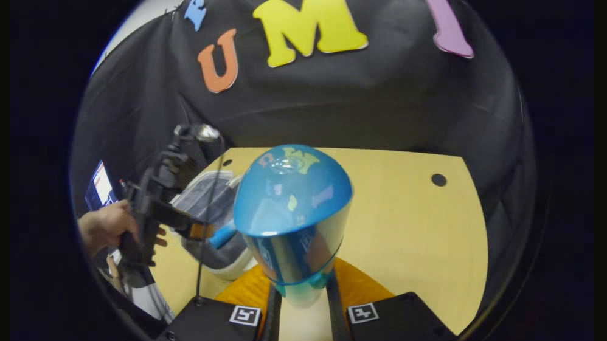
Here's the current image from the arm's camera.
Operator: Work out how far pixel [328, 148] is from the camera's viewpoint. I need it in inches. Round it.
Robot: Around 32 inches
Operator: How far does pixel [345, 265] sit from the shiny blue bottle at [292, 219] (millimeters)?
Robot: Around 82 millimeters
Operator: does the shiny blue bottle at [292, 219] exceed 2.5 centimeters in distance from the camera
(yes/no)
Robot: Yes
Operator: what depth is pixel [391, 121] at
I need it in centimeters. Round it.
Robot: Around 64 centimeters
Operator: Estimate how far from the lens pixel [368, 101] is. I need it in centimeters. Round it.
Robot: Around 62 centimeters
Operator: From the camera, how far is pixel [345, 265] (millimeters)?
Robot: Around 112 millimeters
